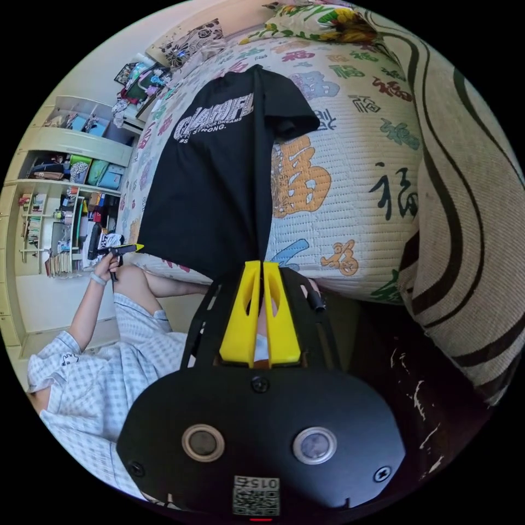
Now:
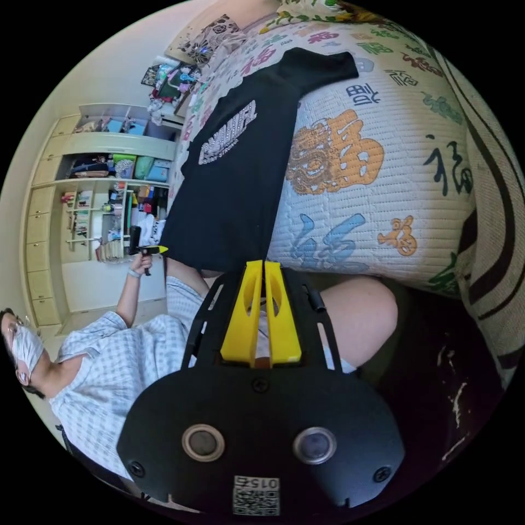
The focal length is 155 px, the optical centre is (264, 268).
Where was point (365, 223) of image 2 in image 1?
[308, 247]
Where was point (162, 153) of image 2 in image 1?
[117, 158]
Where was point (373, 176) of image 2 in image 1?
[318, 204]
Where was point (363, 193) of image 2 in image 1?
[308, 220]
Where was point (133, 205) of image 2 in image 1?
[83, 213]
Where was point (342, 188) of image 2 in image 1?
[288, 214]
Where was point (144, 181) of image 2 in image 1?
[96, 188]
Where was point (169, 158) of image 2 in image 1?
[123, 164]
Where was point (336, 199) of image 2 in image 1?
[282, 224]
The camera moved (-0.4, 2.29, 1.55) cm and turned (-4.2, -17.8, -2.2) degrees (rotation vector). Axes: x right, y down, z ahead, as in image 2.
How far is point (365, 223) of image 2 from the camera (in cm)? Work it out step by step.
Same point in image 1: (308, 247)
Lens distortion: too large to triangulate
Depth: about 22.0 cm
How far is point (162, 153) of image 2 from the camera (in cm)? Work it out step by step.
Same point in image 1: (117, 158)
Lens distortion: too large to triangulate
Depth: about 210.6 cm
